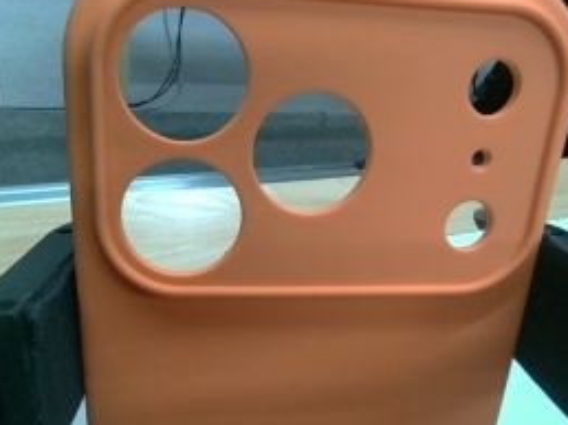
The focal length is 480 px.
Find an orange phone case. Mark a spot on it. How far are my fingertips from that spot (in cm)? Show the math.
Where the fingertips would meet: at (293, 244), depth ≈ 11.2 cm
Orange phone case: at (313, 291), depth ≈ 7.8 cm
Forward = object depth - fingertip depth = 7.8 - 11.2 = -3.4 cm
Right of the fingertips ≈ 0.0 cm
Down from the fingertips ≈ 0.7 cm
Distance = √(forward² + right² + down²) = √((-3.4)² + 0.0² + 0.7²) = 3.5 cm
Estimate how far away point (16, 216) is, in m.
0.359
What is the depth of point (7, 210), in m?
0.362
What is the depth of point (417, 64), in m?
0.069
